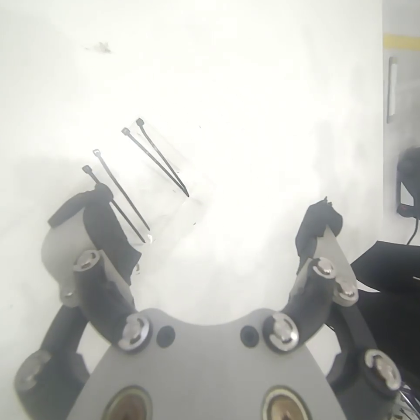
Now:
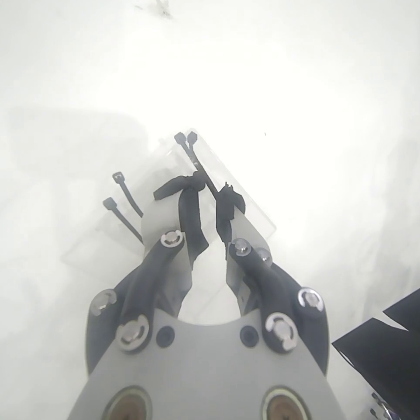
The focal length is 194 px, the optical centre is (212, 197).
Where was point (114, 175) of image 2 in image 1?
[83, 168]
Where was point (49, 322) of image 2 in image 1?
[41, 295]
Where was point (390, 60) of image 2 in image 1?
[287, 66]
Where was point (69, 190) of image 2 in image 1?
[48, 181]
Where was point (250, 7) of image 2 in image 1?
[169, 40]
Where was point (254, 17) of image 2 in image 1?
[174, 46]
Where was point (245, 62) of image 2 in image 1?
[173, 77]
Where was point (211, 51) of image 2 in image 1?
[145, 72]
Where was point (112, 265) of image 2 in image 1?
hidden
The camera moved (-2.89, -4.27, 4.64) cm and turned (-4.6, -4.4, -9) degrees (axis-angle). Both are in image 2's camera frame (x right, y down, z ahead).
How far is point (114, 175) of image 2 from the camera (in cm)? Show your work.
In image 1: (83, 168)
Lens distortion: small
Without the rotation = (83, 168) rotated by (4.6, 4.4, 9) degrees = (108, 135)
Disparity in y = 135 - 175 = -40 px
Pixels from centre = 135 - 197 = -62 px
Depth = (focal length * move down - pixels from centre * move ahead) / disparity = (194 * (-4.27) - (-62) * 4.64) / (-40) = (-828.38 - (-287.68)) / (-40) = -540.7 / (-40) = 13.5 cm
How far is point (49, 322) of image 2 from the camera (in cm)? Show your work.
In image 1: (41, 295)
Lens distortion: small
Without the rotation = (41, 295) rotated by (4.6, 4.4, 9) degrees = (60, 247)
Disparity in y = 247 - 322 = -75 px
Pixels from centre = 247 - 197 = 50 px
Depth = (focal length * move down - pixels from centre * move ahead) / disparity = (194 * (-4.27) - 50 * 4.64) / (-75) = (-828.38 - 232) / (-75) = -1060.38 / (-75) = 14.1 cm
